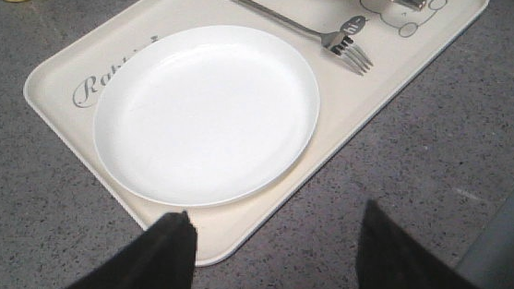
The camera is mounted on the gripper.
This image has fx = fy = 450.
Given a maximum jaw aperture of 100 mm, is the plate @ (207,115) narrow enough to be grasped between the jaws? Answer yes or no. No
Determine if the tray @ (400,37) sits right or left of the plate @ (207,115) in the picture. Right
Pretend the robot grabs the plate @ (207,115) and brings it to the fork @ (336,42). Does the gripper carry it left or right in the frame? Right
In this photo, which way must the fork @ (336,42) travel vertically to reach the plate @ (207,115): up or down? Down
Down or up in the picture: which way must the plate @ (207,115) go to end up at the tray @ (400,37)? Up
